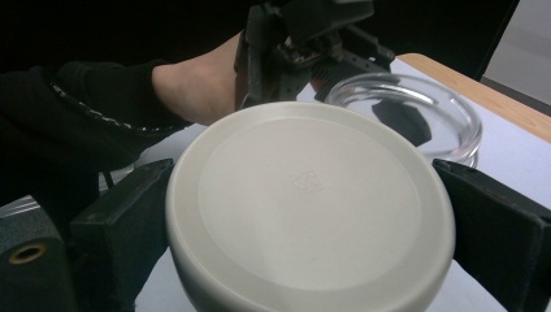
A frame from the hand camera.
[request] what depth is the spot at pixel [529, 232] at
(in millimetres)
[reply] About 61 mm.
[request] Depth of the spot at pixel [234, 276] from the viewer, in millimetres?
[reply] About 61 mm.
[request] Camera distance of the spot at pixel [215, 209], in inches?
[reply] About 2.9 in.
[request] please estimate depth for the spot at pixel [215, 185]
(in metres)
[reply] About 0.078 m.
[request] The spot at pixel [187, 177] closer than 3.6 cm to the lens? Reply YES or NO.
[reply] NO.
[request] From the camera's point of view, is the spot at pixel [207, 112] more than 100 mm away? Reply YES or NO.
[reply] YES.
